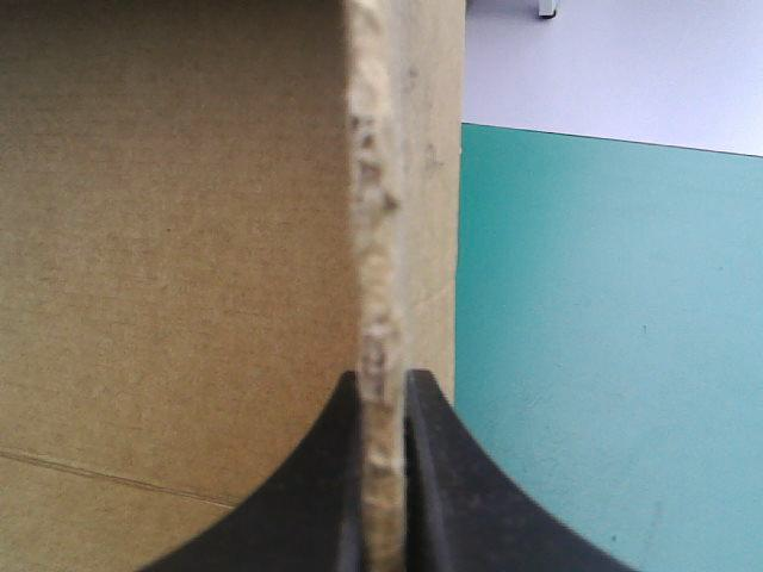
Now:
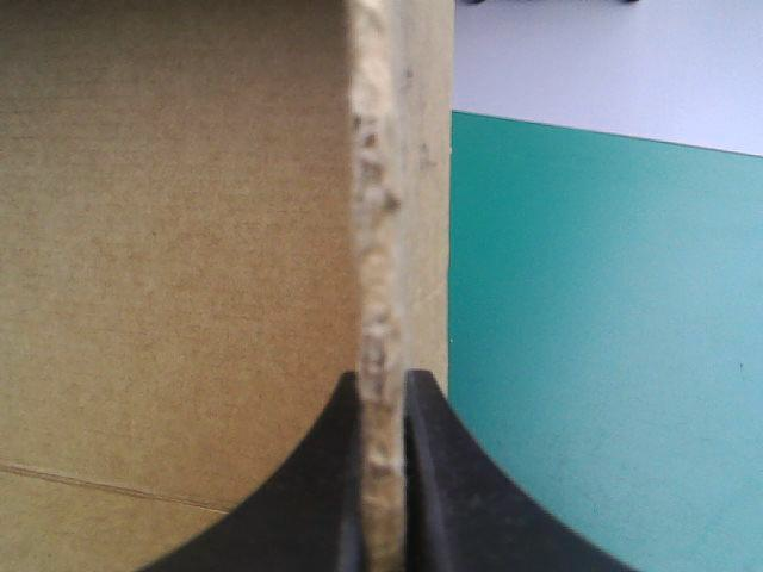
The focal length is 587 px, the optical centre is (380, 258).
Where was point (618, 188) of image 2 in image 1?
[531, 181]
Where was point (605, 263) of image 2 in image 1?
[523, 248]
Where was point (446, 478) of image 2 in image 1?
on the gripper
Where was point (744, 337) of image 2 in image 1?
[645, 304]
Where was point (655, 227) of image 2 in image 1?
[564, 213]
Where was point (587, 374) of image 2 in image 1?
[511, 348]
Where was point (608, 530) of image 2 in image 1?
[536, 484]
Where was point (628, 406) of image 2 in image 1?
[549, 373]
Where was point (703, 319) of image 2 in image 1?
[610, 291]
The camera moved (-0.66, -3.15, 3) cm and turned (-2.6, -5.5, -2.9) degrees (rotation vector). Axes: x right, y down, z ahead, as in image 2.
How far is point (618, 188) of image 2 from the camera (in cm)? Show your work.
Same point in image 1: (531, 181)
Lens distortion: small
Without the rotation = (531, 181) rotated by (2.6, 5.5, 2.9) degrees = (599, 160)
Shift in y = 160 - 188 = -28 px
Pixels from centre = 160 - 258 = -98 px
Depth = (focal length * move down - pixels from centre * move ahead) / shift = (587 * (-3.15) - (-98) * 3) / (-28) = (-1849.05 - (-294)) / (-28) = -1555.05 / (-28) = 55.5 cm
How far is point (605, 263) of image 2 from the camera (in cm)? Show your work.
Same point in image 1: (523, 248)
Lens distortion: small
Without the rotation = (523, 248) rotated by (2.6, 5.5, 2.9) degrees = (586, 230)
Shift in y = 230 - 263 = -33 px
Pixels from centre = 230 - 258 = -28 px
Depth = (focal length * move down - pixels from centre * move ahead) / shift = (587 * (-3.15) - (-28) * 3) / (-33) = (-1849.05 - (-84)) / (-33) = -1765.05 / (-33) = 53.5 cm
